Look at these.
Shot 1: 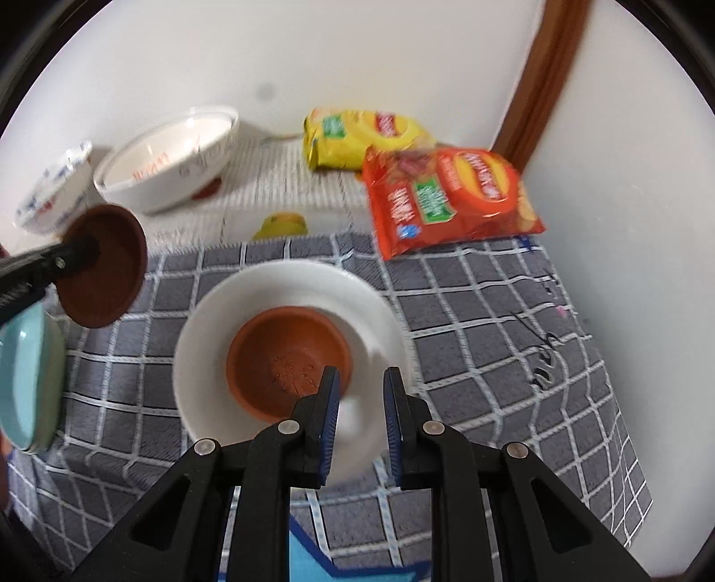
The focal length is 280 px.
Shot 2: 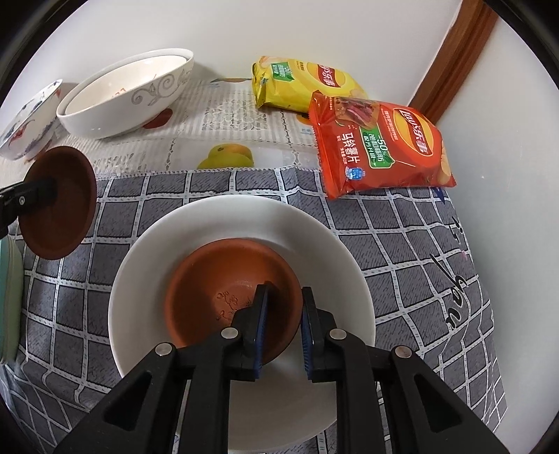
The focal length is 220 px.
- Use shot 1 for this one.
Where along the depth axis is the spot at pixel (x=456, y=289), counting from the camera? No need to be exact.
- 24 cm
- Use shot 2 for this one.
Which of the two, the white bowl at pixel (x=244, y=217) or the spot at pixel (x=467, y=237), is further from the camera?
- The spot at pixel (x=467, y=237)
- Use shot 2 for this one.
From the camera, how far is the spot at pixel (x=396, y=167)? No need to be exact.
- 18 cm
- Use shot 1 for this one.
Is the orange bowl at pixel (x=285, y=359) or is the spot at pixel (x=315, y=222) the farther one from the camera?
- The spot at pixel (x=315, y=222)
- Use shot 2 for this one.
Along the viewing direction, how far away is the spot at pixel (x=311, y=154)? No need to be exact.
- 21 cm
